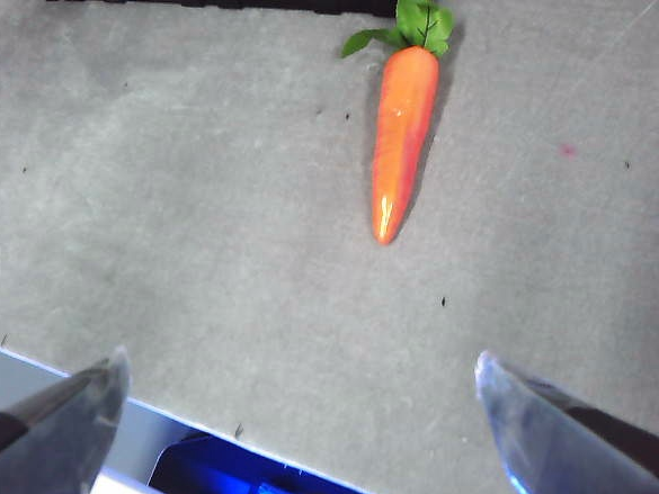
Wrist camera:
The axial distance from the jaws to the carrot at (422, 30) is 11.5 in.
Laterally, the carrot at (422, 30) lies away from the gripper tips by 3.3 in to the right.
